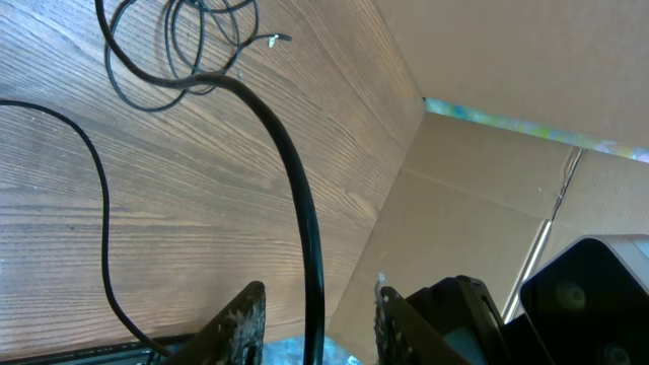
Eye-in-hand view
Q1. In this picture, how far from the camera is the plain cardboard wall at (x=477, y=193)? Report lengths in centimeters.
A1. 96.1 cm

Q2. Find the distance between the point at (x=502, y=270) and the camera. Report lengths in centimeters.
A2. 88.1 cm

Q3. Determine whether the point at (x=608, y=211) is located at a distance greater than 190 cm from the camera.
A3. No

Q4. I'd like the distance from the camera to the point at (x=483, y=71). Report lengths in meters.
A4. 0.764 m

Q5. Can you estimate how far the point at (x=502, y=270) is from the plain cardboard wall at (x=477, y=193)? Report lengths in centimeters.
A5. 22.3 cm

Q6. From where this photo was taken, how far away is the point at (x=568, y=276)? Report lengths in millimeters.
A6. 107 mm

